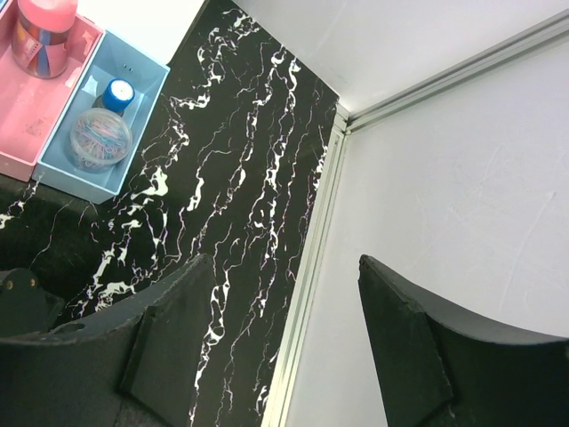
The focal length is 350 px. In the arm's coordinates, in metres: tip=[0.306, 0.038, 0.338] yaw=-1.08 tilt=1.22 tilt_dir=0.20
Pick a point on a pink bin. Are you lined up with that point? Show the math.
Pink bin: at (18, 124)
Where the gripper would land if lowered straight down: (112, 289)
Gap right in the image ~ -0.113 m
Gap up in the image ~ 0.168 m
Image right, in the arm's axes = (cos(yaw), sin(yaw)) = (cos(-1.08), sin(-1.08)) = (0.471, -0.882)
Image up, in the arm's axes = (-sin(yaw), cos(yaw)) = (0.882, 0.471)
Move = gap right * image right + gap up * image up = -0.113 * (0.471, -0.882) + 0.168 * (0.882, 0.471) = (0.095, 0.179) m
Target = tip + move = (0.306, 0.038) + (0.095, 0.179) = (0.401, 0.217) m
Distance to move = sqrt(0.095**2 + 0.179**2) = 0.203 m
Lined up (within 0.02 m)? 0.203 >= 0.02, so no
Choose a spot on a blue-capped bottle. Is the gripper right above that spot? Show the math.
Blue-capped bottle: at (117, 94)
Where the gripper would land if lowered straight down: (112, 289)
Gap right in the image ~ -0.033 m
Gap up in the image ~ 0.202 m
Image right, in the arm's axes = (cos(yaw), sin(yaw)) = (cos(-1.08), sin(-1.08)) = (0.471, -0.882)
Image up, in the arm's axes = (-sin(yaw), cos(yaw)) = (0.882, 0.471)
Move = gap right * image right + gap up * image up = -0.033 * (0.471, -0.882) + 0.202 * (0.882, 0.471) = (0.163, 0.124) m
Target = tip + move = (0.306, 0.038) + (0.163, 0.124) = (0.469, 0.162) m
Distance to move = sqrt(0.163**2 + 0.124**2) = 0.205 m
Lined up (within 0.02 m)? 0.205 >= 0.02, so no
